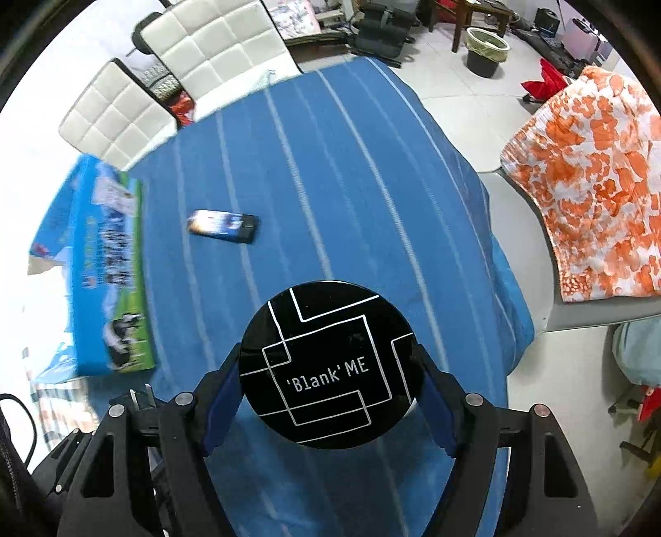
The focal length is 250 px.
Work out whether the spot at pixel <392, 196> or the spot at pixel <356, 348> is the more distant one.
The spot at pixel <392, 196>.
I want to know how far the spot at pixel <443, 368> is from the camera. A rough figure will do.
Roughly 17 cm.
Which is nearer to the camera, would you say: the spot at pixel <378, 165> or the spot at pixel <487, 186>?
The spot at pixel <378, 165>.
